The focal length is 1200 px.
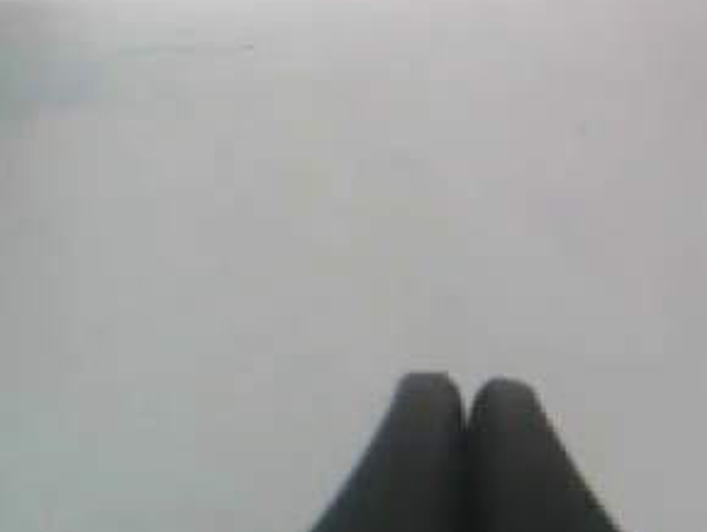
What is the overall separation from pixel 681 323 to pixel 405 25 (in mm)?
204

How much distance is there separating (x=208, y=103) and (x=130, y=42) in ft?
0.20

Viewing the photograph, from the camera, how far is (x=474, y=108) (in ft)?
1.52

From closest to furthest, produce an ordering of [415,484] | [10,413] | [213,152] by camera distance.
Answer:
[415,484] < [10,413] < [213,152]

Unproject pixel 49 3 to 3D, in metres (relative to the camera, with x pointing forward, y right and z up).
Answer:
(0.536, -0.133, 0.116)

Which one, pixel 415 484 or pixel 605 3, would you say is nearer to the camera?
pixel 415 484

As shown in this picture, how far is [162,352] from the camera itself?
37.3 cm

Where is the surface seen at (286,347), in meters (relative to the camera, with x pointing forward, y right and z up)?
(0.370, -0.020, -0.024)

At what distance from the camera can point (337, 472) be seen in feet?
1.10

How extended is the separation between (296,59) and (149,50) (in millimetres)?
62

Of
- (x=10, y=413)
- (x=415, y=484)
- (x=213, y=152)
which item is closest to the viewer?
(x=415, y=484)

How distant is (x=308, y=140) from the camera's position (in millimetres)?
450

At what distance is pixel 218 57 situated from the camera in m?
0.50

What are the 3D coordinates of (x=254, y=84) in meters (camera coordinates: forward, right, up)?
(0.482, -0.040, 0.073)

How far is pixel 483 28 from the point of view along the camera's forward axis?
1.665 ft

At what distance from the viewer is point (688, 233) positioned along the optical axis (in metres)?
0.40

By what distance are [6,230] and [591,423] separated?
0.21 metres

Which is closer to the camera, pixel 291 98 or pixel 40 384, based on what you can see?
pixel 40 384

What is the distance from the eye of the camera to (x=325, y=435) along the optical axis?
0.34 metres

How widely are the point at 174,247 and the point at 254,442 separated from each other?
90 millimetres

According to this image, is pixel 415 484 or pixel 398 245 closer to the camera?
pixel 415 484

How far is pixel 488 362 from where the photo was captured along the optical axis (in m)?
0.36

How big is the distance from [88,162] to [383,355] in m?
0.15
